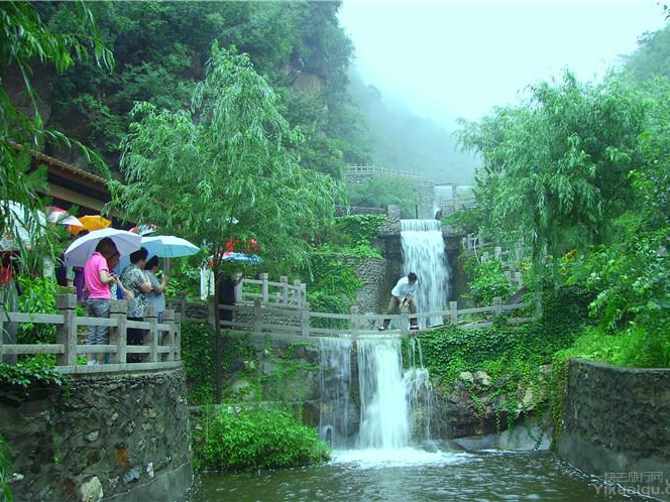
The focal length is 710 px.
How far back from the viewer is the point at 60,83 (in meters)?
24.8

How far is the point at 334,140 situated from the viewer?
37469 millimetres

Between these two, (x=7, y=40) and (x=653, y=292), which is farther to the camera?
(x=653, y=292)

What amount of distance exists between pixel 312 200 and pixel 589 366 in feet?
19.3

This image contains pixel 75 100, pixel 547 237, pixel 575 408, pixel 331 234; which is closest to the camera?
pixel 575 408

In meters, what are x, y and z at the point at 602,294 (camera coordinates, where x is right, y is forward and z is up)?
(3.98, 10.50, -0.65)

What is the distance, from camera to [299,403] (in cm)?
1474

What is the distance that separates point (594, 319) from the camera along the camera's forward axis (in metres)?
15.2

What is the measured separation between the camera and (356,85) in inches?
2958

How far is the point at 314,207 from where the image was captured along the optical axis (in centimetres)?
1404

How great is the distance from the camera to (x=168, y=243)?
481 inches

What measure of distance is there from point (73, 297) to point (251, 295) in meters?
10.5

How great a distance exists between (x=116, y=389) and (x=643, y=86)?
1514 cm

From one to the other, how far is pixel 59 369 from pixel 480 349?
10587mm

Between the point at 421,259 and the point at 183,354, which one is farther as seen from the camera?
the point at 421,259

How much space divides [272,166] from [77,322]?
20.8ft

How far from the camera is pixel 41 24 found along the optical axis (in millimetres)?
5374

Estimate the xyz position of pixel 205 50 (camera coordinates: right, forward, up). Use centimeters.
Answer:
(-506, 2760, 781)

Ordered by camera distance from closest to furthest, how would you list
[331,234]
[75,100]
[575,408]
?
[575,408]
[75,100]
[331,234]

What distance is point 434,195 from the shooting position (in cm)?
4293

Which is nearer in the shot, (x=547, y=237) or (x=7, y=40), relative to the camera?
(x=7, y=40)

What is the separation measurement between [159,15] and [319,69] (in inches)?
636

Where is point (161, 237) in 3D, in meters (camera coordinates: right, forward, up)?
(-3.02, 12.36, 0.24)
